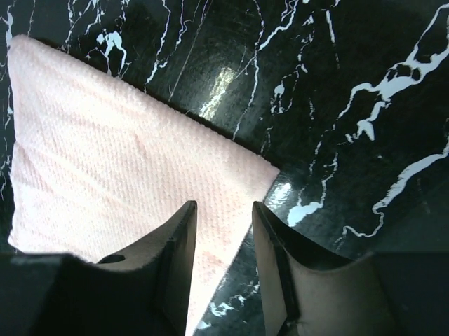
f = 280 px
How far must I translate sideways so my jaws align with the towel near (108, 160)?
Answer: 10.2 cm to the left.
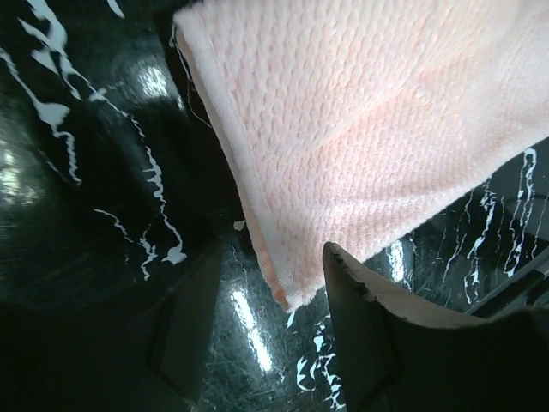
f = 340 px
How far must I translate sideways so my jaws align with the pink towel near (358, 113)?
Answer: 3.8 cm to the right.
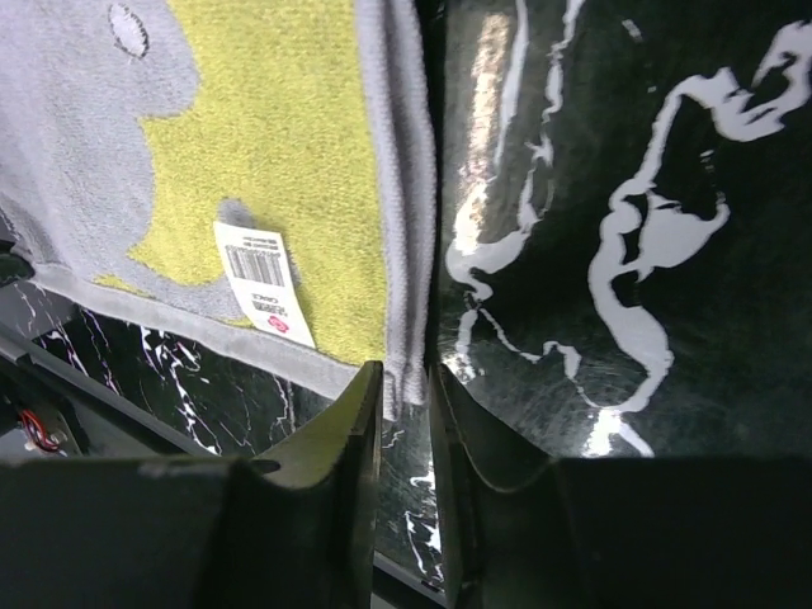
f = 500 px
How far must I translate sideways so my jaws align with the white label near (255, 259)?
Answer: 5.1 cm to the left.
